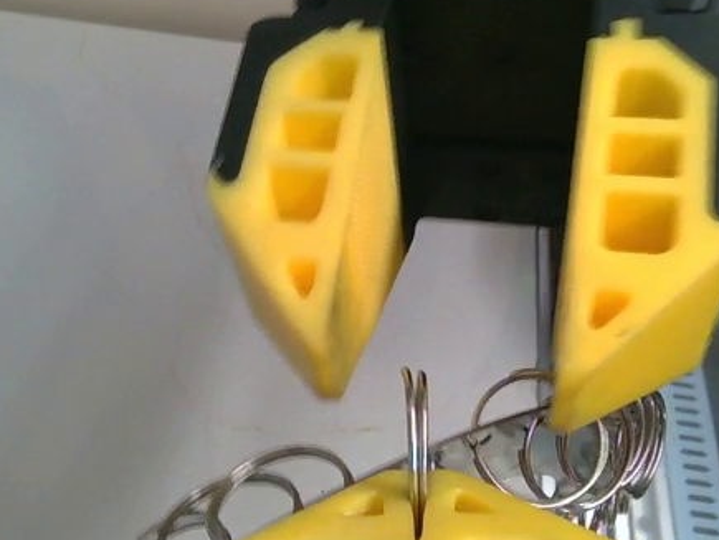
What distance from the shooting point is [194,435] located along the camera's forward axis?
45.1 cm

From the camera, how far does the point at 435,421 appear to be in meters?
0.458

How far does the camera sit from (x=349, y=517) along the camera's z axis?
0.253ft

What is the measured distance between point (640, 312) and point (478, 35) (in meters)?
0.074

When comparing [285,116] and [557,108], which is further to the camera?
[557,108]

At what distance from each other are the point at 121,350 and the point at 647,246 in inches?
17.89

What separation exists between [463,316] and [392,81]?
40.0 centimetres

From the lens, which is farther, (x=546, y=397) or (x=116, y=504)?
(x=546, y=397)

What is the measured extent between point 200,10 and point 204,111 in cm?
16.2

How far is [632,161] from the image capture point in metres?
0.098

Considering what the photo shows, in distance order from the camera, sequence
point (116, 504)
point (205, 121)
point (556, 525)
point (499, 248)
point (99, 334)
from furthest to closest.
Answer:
point (205, 121) > point (499, 248) > point (99, 334) > point (116, 504) > point (556, 525)

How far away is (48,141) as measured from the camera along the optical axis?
62.8 cm

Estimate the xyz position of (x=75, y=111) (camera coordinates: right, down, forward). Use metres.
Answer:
(-0.277, -0.156, 0.656)

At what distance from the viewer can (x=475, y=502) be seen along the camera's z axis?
81 mm

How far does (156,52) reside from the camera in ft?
2.362

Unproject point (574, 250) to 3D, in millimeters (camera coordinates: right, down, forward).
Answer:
(31, -3, 90)

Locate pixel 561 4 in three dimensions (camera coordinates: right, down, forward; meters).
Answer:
(0.040, -0.052, 0.124)

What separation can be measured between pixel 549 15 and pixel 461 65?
21 millimetres

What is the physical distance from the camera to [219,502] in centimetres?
40.9

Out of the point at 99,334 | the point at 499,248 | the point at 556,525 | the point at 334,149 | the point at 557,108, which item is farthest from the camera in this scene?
the point at 499,248

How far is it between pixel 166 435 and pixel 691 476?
14.29 inches

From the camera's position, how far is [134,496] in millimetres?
426
